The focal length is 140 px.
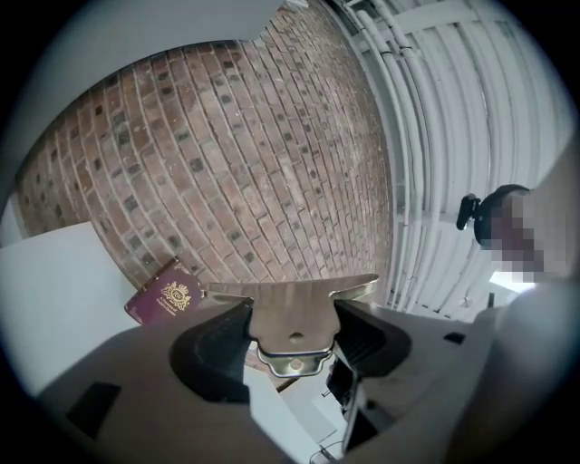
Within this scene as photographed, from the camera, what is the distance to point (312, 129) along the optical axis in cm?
52.3

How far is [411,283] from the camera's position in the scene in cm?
141.6

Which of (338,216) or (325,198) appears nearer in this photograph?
(325,198)

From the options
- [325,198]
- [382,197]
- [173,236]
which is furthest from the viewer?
[382,197]

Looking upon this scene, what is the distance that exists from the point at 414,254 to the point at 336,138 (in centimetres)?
144.5

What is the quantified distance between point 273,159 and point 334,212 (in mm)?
420

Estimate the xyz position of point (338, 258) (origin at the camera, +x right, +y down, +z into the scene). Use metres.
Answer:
(0.293, 0.162, 0.827)

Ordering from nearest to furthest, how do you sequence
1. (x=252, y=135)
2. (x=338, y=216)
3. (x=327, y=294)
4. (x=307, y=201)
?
(x=327, y=294)
(x=252, y=135)
(x=307, y=201)
(x=338, y=216)

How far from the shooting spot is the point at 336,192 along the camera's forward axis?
687mm

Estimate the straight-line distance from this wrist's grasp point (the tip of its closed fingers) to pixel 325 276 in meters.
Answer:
0.744

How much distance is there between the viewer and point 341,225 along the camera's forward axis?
2.513 feet

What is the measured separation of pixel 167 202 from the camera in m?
0.318

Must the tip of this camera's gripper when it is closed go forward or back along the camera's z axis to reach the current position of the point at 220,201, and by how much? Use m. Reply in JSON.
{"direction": "forward", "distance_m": 0.298}

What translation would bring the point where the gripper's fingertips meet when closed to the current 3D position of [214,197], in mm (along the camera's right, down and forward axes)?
(-254, -167, 284)

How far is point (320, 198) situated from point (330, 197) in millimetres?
70

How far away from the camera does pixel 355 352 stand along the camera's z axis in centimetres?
6.1

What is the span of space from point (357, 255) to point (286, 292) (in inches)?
39.47

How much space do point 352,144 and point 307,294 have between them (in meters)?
0.886

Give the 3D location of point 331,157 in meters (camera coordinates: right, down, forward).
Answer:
(0.196, -0.378, 0.617)

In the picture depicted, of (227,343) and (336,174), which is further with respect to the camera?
(336,174)

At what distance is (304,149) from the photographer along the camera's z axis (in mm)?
527

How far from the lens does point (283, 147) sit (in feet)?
1.564

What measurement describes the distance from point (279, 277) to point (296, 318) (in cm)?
55.7

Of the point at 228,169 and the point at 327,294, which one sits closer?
the point at 327,294

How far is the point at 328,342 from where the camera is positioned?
62 mm

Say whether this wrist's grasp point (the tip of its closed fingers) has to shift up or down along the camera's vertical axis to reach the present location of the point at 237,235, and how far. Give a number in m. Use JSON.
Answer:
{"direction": "up", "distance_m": 0.046}

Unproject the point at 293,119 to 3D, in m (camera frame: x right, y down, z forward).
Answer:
(0.006, -0.467, 0.466)
